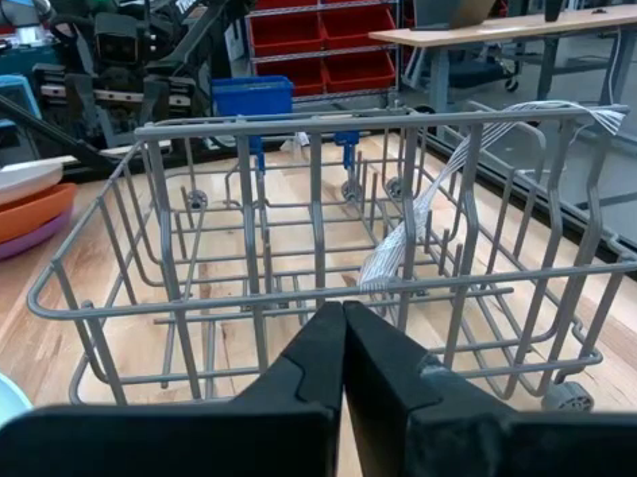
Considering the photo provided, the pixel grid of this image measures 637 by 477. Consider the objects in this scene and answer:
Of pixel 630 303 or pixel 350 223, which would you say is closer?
pixel 630 303

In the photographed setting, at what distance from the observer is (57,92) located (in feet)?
1.651

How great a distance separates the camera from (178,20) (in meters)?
0.658

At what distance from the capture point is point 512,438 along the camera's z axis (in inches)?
1.41

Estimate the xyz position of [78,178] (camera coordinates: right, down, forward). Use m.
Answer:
(-0.387, -0.097, 0.685)

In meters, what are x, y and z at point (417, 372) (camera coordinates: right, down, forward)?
(0.015, 0.021, 0.068)

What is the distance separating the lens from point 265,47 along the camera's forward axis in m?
3.243

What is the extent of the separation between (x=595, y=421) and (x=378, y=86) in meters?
3.857

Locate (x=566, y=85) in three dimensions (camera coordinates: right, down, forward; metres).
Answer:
(1.930, -1.197, 3.474)

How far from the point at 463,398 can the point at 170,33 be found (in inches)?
26.94

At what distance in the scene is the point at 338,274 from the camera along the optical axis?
1.363 ft

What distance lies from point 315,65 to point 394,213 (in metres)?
3.225

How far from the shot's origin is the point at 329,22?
3.325m

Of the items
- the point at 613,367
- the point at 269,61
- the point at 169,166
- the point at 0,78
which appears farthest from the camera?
the point at 269,61

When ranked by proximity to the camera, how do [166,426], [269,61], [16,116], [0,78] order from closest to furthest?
[166,426] < [16,116] < [0,78] < [269,61]

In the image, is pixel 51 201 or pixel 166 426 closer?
pixel 166 426

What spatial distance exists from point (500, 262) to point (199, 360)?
0.936ft

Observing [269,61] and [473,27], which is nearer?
[473,27]

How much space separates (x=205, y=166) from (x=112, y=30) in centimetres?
25.2

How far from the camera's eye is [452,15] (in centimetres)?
241.4

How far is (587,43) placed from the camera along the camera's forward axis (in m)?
3.373

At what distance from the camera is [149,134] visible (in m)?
0.185

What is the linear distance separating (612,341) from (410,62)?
124.04 inches
